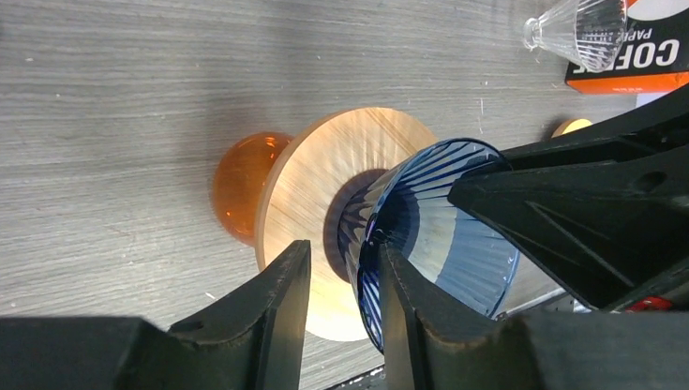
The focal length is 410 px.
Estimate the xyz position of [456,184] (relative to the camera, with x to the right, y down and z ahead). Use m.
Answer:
(0.051, -0.005, 0.183)

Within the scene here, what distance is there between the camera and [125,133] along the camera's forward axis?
26.1 cm

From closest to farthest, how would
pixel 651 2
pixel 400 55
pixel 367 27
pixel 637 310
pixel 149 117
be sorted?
1. pixel 637 310
2. pixel 149 117
3. pixel 367 27
4. pixel 400 55
5. pixel 651 2

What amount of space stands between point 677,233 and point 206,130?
0.267m

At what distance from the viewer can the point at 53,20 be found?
23.3 centimetres

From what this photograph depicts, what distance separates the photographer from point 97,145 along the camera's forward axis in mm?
254

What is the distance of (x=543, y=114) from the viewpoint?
1.669 ft

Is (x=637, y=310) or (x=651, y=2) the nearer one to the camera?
(x=637, y=310)

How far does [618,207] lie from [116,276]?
0.286 m

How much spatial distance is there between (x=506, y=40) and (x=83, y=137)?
0.416 meters

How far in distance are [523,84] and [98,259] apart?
462 mm

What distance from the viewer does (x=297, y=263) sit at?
11.9 cm

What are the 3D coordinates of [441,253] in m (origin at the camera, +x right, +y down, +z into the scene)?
(0.050, 0.030, 0.207)

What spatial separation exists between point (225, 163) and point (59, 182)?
0.333 feet

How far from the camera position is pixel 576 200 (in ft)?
0.485

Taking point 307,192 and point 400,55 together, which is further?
point 400,55

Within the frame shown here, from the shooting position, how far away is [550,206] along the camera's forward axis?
0.157 m

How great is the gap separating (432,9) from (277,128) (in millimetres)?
194

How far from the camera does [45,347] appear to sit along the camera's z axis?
3.3 cm

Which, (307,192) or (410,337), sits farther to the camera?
(307,192)

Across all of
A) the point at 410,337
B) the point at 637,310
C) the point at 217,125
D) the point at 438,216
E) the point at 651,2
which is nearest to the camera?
the point at 410,337

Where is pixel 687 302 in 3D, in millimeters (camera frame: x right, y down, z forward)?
(121, 38, 139)

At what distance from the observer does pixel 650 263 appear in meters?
0.141
